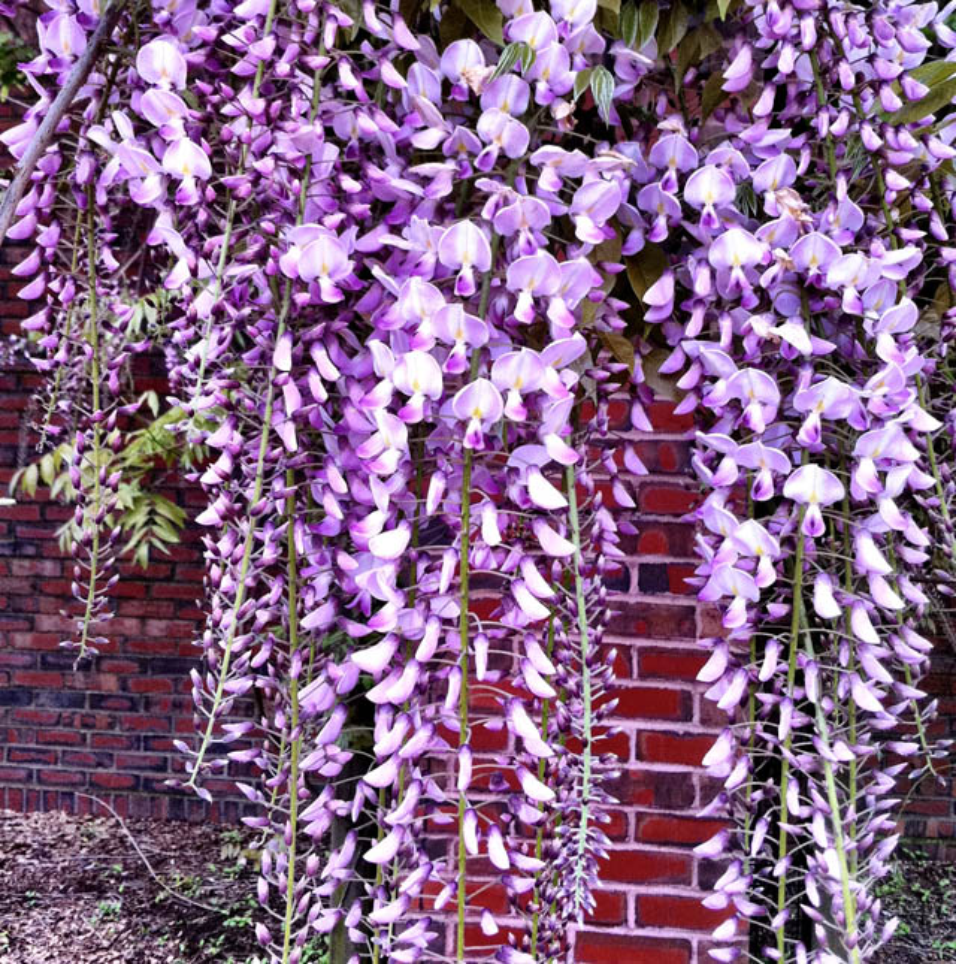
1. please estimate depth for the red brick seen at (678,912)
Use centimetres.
Measured from the camera, the red brick seen at (678,912) is 291 centimeters away.
